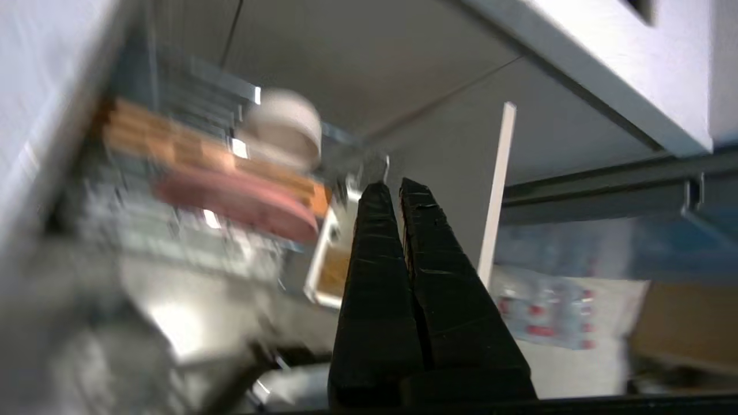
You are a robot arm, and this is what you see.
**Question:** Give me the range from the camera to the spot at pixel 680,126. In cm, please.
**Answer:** Relative to the camera, the spot at pixel 680,126 sits at a depth of 45.5 centimetres.

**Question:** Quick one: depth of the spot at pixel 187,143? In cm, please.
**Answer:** Looking through the camera, the spot at pixel 187,143 is about 45.7 centimetres away.

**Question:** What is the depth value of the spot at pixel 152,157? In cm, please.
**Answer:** The distance between the lens and the spot at pixel 152,157 is 44.4 centimetres.

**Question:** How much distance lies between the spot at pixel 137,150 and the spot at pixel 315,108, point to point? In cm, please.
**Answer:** Taking depth into account, the spot at pixel 137,150 and the spot at pixel 315,108 are 31.6 centimetres apart.

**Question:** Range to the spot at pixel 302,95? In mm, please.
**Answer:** From where the picture was taken, the spot at pixel 302,95 is about 647 millimetres away.

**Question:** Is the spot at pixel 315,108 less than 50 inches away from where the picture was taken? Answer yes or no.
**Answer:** yes

